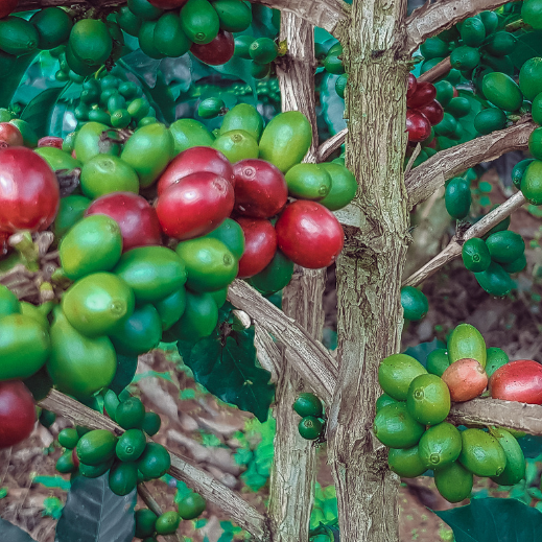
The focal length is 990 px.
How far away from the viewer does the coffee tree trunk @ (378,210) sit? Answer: 23.9 cm.
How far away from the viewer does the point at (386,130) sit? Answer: 23.7 cm.
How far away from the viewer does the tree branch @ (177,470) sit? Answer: 31.7 cm.
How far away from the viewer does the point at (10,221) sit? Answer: 16.1 cm.
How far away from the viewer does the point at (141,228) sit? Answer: 16.8 cm.
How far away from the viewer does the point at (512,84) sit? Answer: 26.6 cm.
